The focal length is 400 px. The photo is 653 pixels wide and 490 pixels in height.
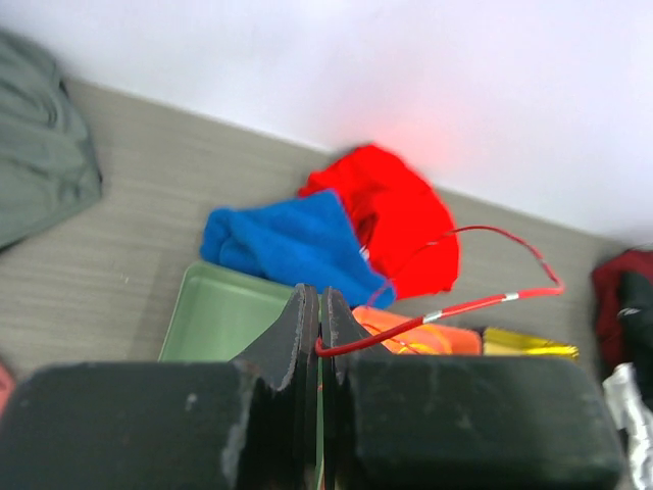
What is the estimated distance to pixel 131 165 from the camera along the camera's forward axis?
468 mm

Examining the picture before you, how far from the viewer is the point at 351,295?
0.465 meters

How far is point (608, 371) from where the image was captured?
2.095ft

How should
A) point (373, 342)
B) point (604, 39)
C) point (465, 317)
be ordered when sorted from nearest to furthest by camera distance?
point (373, 342), point (604, 39), point (465, 317)

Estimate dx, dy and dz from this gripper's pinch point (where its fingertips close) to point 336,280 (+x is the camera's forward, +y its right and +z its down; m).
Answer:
(0.314, 0.013, 0.020)

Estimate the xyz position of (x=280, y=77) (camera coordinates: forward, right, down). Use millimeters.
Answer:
(438, -52, -187)

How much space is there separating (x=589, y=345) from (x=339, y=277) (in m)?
0.477

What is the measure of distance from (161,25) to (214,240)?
0.223m

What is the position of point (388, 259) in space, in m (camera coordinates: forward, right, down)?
(0.501, 0.076, 0.016)

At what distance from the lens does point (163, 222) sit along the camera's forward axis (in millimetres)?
465

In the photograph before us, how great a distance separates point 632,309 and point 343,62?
0.571m

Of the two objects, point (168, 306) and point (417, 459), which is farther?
point (168, 306)

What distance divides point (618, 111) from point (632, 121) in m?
0.027

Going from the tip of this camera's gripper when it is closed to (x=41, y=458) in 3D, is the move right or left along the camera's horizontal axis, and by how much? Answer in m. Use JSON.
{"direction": "left", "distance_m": 0.018}

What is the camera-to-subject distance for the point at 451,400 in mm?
32

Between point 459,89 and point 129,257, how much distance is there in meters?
0.403

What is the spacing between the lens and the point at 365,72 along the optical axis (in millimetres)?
419

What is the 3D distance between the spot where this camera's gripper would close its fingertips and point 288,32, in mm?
322

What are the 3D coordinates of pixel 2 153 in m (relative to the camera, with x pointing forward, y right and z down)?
(0.375, -0.308, -0.088)

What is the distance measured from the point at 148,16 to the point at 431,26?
0.266m

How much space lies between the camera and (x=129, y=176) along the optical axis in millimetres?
464

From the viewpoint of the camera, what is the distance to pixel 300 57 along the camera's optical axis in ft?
1.343

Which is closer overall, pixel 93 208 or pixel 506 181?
pixel 93 208

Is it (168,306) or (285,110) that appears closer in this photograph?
(168,306)

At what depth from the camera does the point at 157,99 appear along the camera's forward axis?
49.6cm

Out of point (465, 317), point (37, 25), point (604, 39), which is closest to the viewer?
point (604, 39)

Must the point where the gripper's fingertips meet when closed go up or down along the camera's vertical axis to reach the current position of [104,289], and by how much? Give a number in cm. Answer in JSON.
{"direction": "down", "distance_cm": 2.7}
